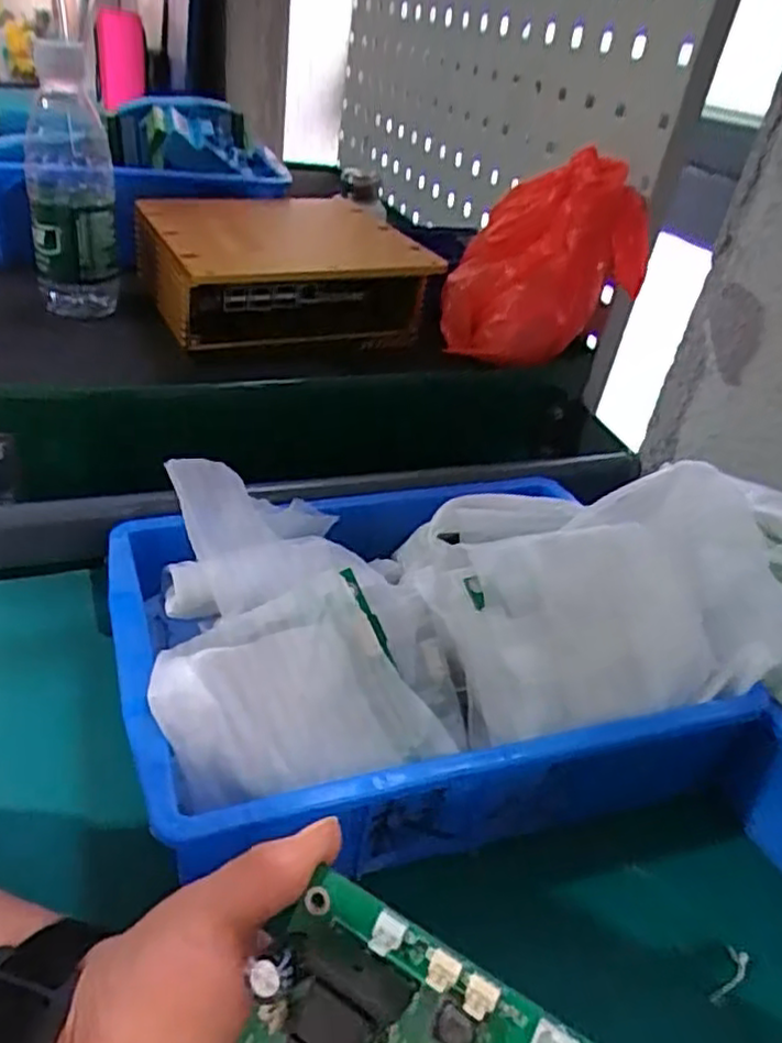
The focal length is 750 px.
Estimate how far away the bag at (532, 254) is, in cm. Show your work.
Endpoints: (443, 339), (640, 193)
Physical span ~ 16.9 cm
Apparent span = sqrt((640 - 443)**2 + (339 - 193)**2) = 245 px
Depth = focal length * physical span / apparent span = 750 * 16.9 / 245 = 51.7 cm
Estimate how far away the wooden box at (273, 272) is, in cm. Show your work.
Endpoints: (139, 274), (447, 268)
Physical span ~ 23.8 cm
Apparent span = sqrt((447 - 139)**2 + (274 - 268)**2) = 308 px
Depth = focal length * physical span / apparent span = 750 * 23.8 / 308 = 58.0 cm
